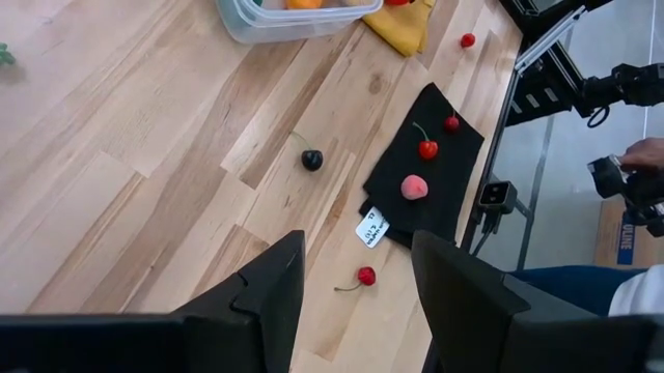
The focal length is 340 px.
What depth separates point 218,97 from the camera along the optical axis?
0.349 m

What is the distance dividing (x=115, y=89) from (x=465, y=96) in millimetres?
515

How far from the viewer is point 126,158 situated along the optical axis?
0.298 meters

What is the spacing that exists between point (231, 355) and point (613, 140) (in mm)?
4325

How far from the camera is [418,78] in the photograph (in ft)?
1.711

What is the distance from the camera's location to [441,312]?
0.279 ft

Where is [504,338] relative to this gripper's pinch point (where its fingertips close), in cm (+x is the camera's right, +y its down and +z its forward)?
(2.1, 0.8, -4.9)

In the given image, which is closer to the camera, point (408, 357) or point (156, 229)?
point (156, 229)

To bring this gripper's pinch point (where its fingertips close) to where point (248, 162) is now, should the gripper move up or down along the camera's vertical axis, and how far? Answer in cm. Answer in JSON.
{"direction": "up", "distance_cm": 4.8}

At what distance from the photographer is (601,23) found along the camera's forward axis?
3.325m

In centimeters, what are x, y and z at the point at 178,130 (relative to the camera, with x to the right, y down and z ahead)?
(-15.0, -5.8, 32.5)

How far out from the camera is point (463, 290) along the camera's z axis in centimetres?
7.4

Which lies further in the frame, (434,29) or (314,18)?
(434,29)

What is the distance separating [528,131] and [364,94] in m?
2.461

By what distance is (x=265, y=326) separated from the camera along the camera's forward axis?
6.3cm

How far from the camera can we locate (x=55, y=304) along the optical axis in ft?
0.859

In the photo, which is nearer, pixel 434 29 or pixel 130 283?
pixel 130 283

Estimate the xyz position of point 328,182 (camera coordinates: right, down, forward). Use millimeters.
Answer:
(-7, -8, 410)

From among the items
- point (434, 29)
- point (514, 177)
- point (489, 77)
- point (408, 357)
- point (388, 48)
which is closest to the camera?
point (408, 357)

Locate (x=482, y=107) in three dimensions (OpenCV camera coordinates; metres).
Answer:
(0.270, -0.149, 0.606)

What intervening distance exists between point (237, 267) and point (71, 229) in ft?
0.471

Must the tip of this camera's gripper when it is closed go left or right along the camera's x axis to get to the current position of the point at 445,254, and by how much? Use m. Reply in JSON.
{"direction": "right", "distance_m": 0.018}

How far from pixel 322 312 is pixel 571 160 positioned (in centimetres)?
313.0

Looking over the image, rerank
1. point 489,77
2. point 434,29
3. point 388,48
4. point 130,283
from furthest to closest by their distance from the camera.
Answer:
point 489,77
point 434,29
point 388,48
point 130,283

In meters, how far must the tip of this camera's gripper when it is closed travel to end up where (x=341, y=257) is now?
0.305

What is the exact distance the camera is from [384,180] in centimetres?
44.7

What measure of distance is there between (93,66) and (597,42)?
13.777 feet
